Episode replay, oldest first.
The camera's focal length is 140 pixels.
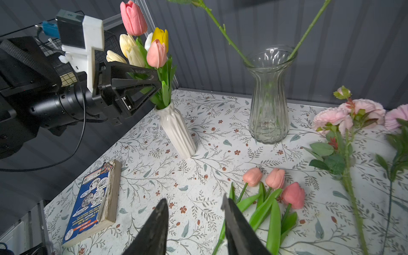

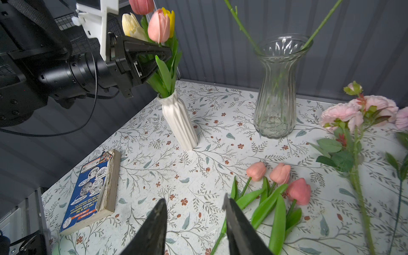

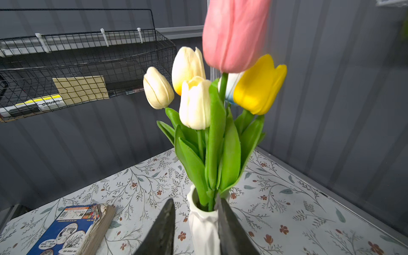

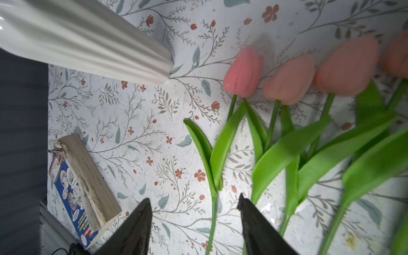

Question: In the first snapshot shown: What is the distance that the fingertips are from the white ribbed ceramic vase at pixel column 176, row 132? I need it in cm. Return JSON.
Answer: {"answer_cm": 29.5}

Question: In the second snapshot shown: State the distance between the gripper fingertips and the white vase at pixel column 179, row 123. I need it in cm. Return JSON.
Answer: {"answer_cm": 28.2}

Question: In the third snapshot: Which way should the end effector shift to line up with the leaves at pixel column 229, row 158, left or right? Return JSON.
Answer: {"answer": "right"}

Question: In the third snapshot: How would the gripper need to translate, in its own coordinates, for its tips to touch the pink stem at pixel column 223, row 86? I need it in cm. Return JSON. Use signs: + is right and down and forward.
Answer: {"right_cm": 1.7, "down_cm": -6.5, "forward_cm": 4.0}

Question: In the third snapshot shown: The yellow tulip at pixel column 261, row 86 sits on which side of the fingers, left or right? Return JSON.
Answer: {"answer": "right"}

